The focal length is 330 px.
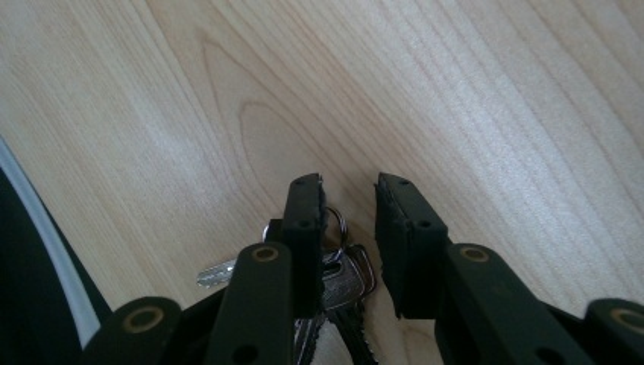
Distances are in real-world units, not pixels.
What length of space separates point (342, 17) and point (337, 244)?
0.256 ft

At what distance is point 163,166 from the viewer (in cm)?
12.9

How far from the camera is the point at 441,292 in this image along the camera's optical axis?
0.073 metres

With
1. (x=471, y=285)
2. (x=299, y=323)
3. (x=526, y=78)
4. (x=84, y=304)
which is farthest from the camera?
(x=84, y=304)

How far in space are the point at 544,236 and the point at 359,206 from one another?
2.39 inches

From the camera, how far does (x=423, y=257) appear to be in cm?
7.2

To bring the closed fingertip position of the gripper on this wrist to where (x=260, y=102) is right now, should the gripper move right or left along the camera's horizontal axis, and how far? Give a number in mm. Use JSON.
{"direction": "left", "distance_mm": 31}

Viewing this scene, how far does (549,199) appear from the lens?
105mm

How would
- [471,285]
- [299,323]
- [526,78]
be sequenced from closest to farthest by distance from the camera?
1. [471,285]
2. [526,78]
3. [299,323]

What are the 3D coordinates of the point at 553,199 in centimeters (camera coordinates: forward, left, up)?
(10.5, -7.4, -0.6)

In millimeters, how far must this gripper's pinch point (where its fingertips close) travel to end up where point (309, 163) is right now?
20

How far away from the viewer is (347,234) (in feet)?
0.387

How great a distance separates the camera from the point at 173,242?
0.432 ft

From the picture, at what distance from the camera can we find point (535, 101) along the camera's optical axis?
10.3 centimetres

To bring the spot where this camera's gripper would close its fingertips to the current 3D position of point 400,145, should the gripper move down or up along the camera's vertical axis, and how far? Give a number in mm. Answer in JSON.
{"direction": "up", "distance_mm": 19}

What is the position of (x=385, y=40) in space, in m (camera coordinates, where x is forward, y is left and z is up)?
(0.109, -0.021, 0.047)

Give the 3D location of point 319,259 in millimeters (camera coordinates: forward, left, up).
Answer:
(77, 0, -18)

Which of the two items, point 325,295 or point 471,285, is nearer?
point 471,285

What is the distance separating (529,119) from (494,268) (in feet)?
0.203

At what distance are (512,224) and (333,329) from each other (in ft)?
0.238

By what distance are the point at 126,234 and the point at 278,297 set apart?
10.6cm

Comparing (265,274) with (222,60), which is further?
(222,60)

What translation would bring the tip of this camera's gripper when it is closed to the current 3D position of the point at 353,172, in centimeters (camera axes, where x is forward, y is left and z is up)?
(0.3, -0.2, 1.0)

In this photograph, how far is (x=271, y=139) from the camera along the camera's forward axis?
120 millimetres

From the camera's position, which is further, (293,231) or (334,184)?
(334,184)

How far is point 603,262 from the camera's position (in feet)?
0.340
